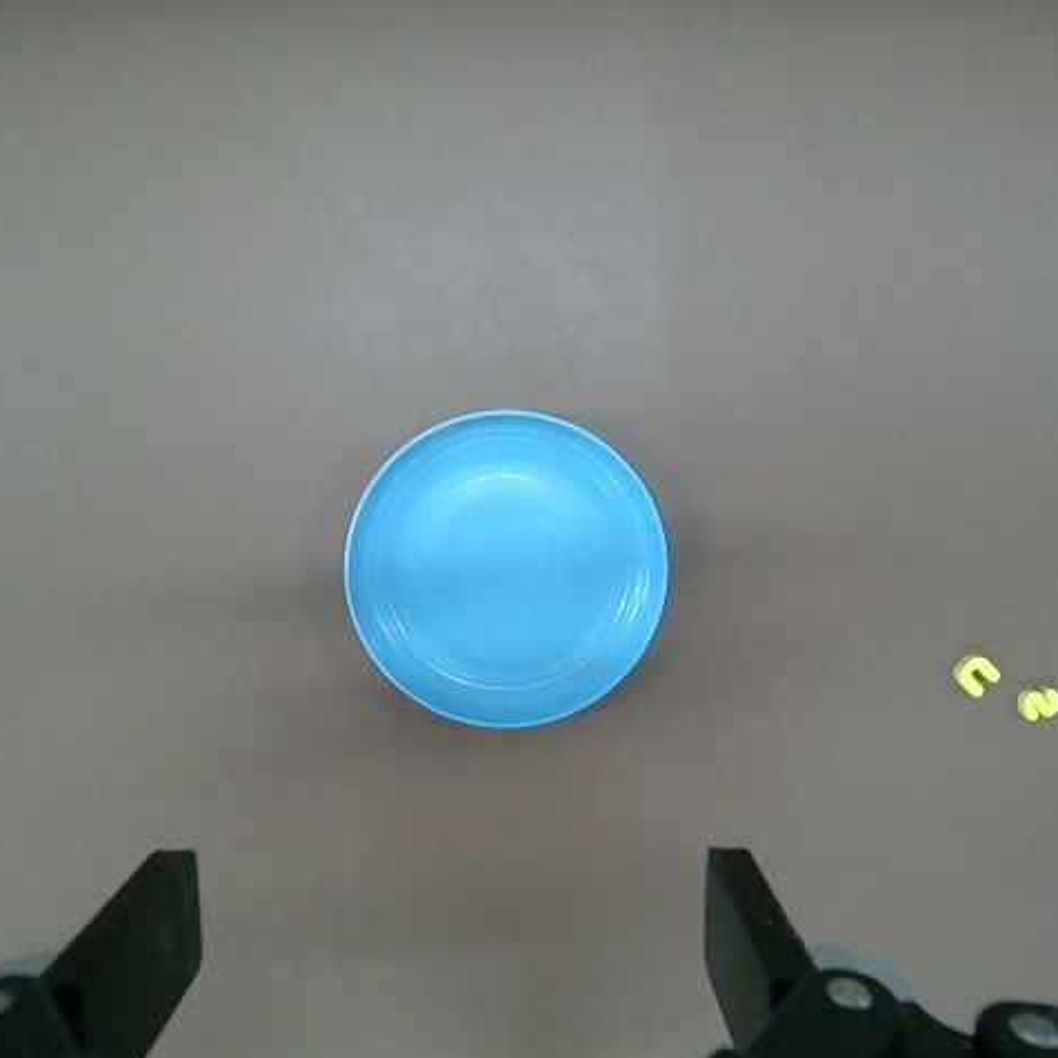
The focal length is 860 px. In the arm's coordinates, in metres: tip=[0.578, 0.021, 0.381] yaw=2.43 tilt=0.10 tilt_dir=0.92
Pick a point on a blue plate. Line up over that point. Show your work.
Blue plate: pixel (505, 550)
Where the gripper would land: (488, 527)
Offset right in the image ≈ 0.010 m
Offset up in the image ≈ -0.015 m
Image right, in the arm's axes = (cos(yaw), sin(yaw)) = (cos(2.43), sin(2.43)) = (-0.757, 0.653)
Image up, in the arm's axes = (-sin(yaw), cos(yaw)) = (-0.653, -0.757)
Move = offset right * image right + offset up * image up = 0.010 * (-0.757, 0.653) + (-0.015) * (-0.653, -0.757) = (0.002, 0.018) m
Goal = tip + move = (0.578, 0.021) + (0.002, 0.018) = (0.580, 0.039) m
Length of the move = sqrt(0.002^2 + 0.018^2) = 0.018 m
Lined up before moving (within 0.02 m)? 0.018 < 0.02, so yes
